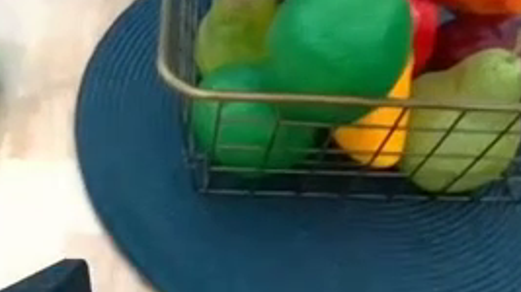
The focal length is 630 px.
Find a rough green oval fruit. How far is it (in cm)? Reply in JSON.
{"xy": [342, 26], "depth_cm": 28.1}
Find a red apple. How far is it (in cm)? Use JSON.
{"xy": [473, 34], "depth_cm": 40.7}
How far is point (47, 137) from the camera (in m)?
0.40
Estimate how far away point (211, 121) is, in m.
0.33
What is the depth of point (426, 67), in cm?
40.8
